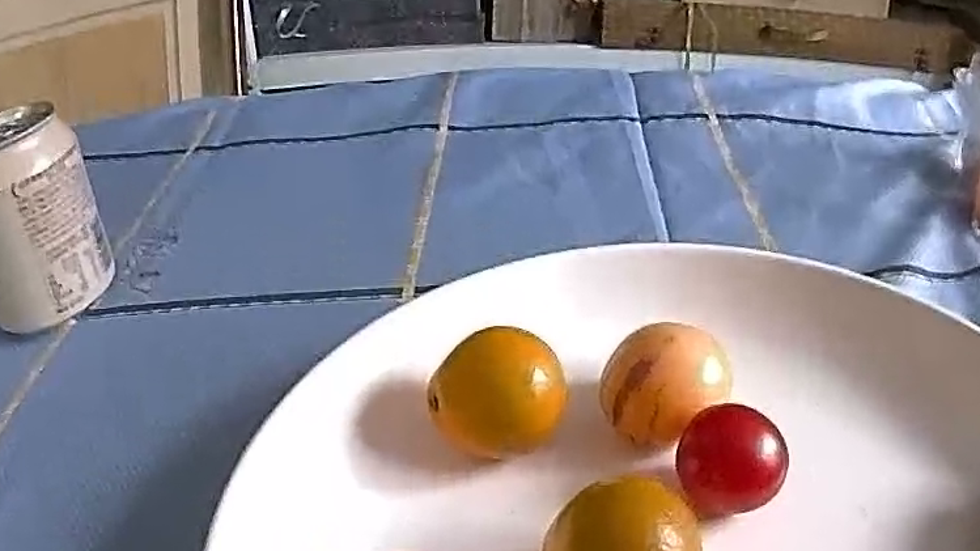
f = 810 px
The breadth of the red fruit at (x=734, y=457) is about 3 cm.
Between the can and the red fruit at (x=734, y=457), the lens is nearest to the red fruit.
